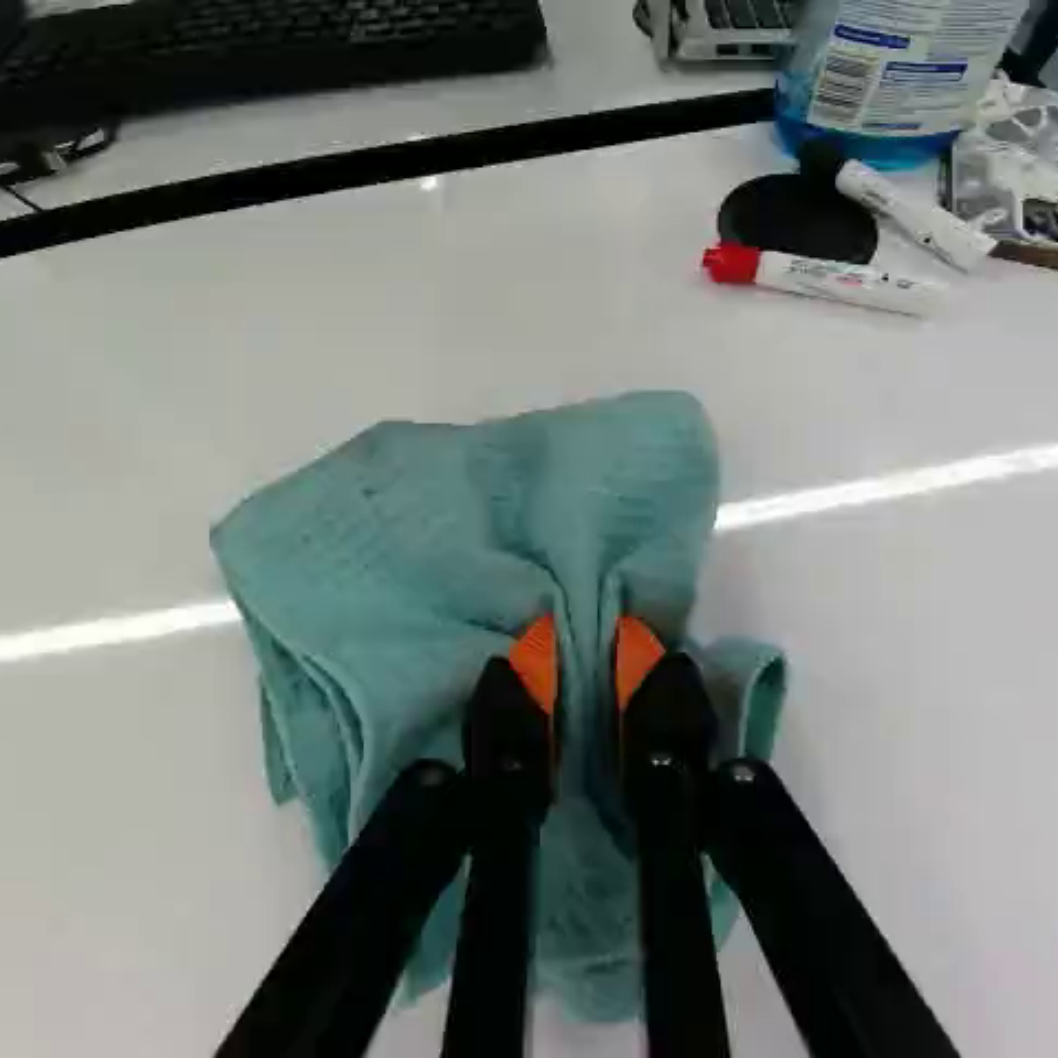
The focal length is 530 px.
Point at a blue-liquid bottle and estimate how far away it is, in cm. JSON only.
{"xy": [893, 76], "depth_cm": 26.6}
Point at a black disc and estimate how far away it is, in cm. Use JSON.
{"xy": [799, 217], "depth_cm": 29.8}
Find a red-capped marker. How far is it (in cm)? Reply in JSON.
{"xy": [827, 278], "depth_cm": 27.1}
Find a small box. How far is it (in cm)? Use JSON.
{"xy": [1026, 186], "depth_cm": 29.5}
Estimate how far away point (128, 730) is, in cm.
20.3
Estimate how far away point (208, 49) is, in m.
0.318
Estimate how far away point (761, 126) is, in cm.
33.3
